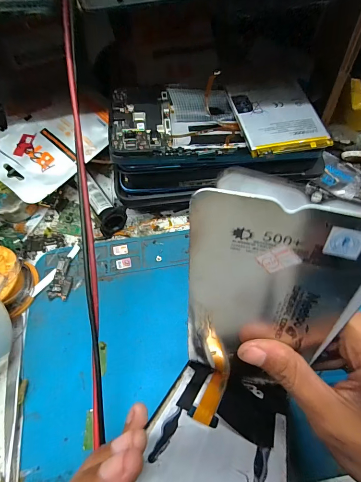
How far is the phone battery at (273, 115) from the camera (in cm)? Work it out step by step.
Opposite edges: (227, 88), (332, 144)
Physical size: about 9.0 cm
Size in the image = sqrt((332 - 227)^2 + (144 - 88)^2) = 119 px
Focal length: about 290 px
Distance from the camera = focal length * physical size / size in the image = 290 * 9.0 / 119 = 21.9 cm
